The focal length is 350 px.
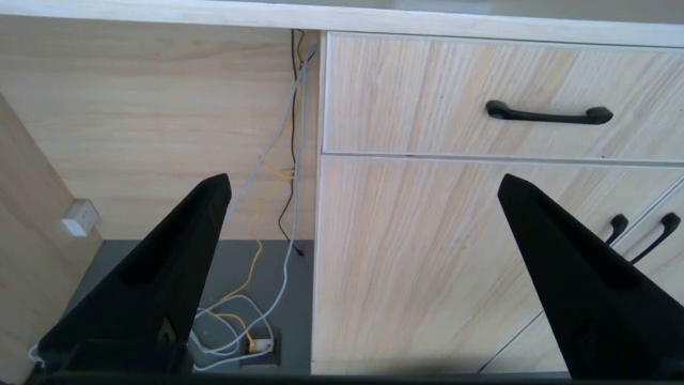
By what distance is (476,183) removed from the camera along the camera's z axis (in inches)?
15.93

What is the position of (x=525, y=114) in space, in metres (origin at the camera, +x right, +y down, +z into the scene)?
(0.170, -0.080, 0.333)

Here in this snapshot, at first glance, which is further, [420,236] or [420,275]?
[420,275]

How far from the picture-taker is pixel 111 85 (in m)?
0.83

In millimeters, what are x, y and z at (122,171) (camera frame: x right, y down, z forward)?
(-630, -84, 1028)

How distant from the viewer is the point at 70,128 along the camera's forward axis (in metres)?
0.93

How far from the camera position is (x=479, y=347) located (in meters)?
0.73

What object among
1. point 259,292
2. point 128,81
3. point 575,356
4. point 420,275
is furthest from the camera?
point 259,292

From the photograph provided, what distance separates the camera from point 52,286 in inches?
39.69

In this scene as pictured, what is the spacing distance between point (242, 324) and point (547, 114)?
3.205 feet

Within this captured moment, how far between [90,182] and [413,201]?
1.05 metres

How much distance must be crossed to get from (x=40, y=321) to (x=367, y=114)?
3.706 ft

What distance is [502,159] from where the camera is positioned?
1.252 ft

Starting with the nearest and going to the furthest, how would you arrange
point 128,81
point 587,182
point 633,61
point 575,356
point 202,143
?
point 575,356 → point 633,61 → point 587,182 → point 128,81 → point 202,143

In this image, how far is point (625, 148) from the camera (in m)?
0.38

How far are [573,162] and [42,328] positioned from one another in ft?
4.23

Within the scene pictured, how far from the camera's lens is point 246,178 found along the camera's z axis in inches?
40.83

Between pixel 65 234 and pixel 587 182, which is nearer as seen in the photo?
pixel 587 182

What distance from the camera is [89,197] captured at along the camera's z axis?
42.74 inches

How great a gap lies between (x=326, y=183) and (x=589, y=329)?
33.1 cm

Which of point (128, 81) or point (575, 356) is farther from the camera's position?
point (128, 81)

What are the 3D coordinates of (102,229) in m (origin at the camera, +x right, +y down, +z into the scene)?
(-0.787, 0.093, 1.177)

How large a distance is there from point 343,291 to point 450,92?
1.176 feet
